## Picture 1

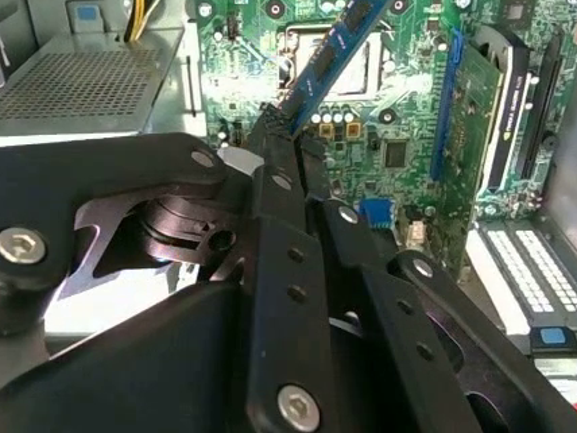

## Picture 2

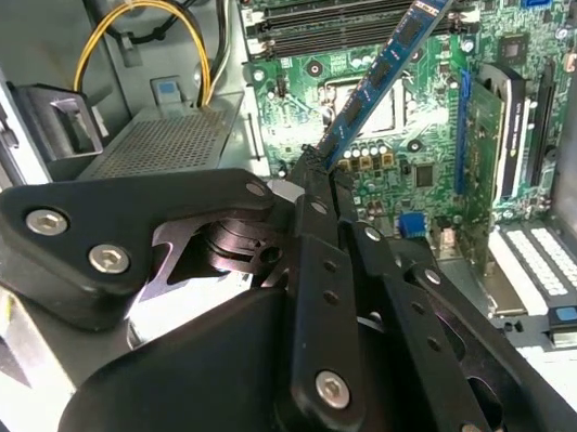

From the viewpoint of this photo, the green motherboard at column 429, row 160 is 14.3 inches away.
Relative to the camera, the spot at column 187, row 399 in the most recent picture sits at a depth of 2.4 inches.
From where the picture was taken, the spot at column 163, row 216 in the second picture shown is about 3.4 inches away.
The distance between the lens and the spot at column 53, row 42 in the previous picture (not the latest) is 12.6 inches.
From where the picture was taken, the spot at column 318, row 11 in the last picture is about 11.6 inches away.
